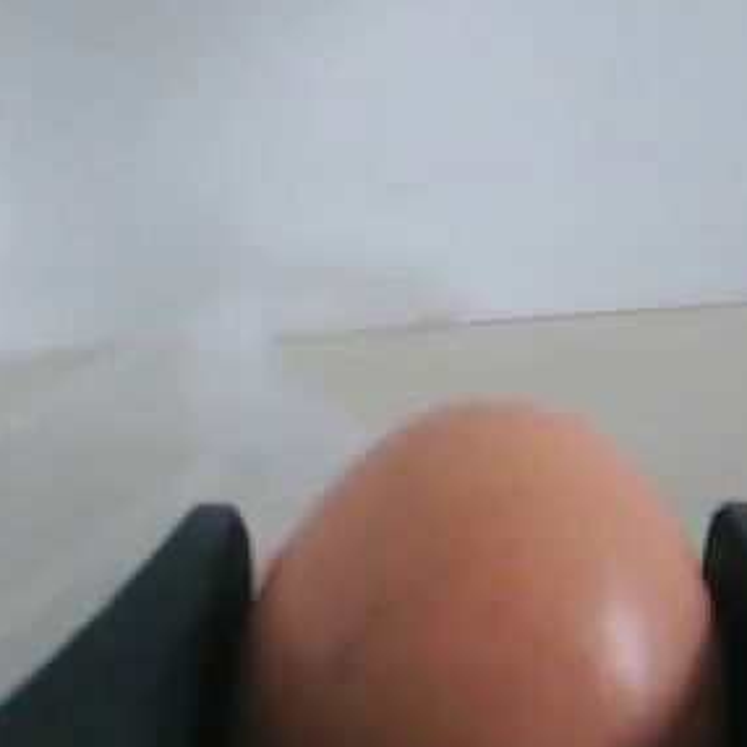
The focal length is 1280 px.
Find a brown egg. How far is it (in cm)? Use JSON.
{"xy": [481, 714], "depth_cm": 8.2}
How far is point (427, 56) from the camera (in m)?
0.476
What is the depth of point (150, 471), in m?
0.464
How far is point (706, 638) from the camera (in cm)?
9.9
